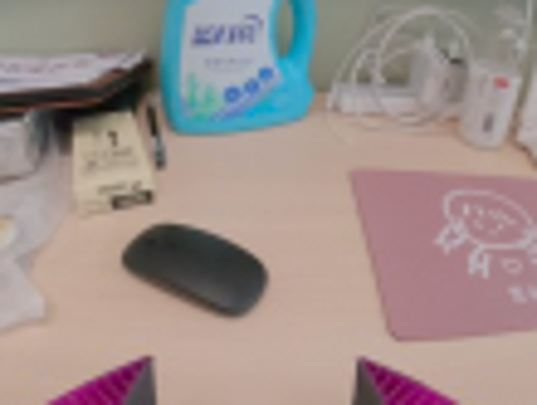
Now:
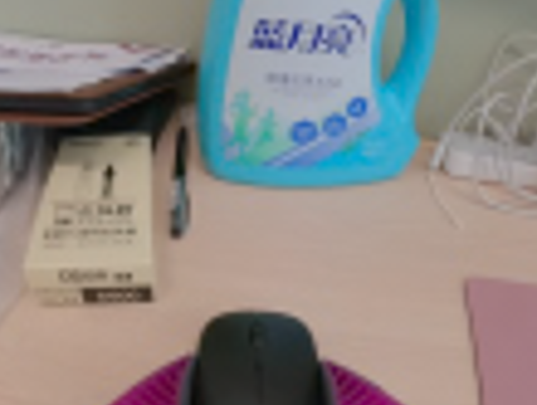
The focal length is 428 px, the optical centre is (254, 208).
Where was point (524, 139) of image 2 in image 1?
[399, 80]
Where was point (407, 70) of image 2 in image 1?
[298, 45]
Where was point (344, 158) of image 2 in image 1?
[262, 108]
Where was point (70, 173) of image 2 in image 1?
[87, 137]
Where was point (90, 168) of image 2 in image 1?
[98, 133]
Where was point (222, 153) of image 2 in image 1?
[182, 115]
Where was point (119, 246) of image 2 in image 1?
[130, 170]
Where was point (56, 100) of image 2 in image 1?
[74, 90]
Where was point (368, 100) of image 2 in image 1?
[272, 68]
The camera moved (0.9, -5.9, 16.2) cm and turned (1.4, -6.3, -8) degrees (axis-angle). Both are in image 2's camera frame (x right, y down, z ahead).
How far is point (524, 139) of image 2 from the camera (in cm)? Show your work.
Match in image 1: (399, 80)
Lens distortion: too large to triangulate
Depth by eye ≈ 38.1 cm
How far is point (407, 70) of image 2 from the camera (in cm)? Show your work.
Match in image 1: (298, 45)
Lens distortion: too large to triangulate
Depth by eye ≈ 31.4 cm
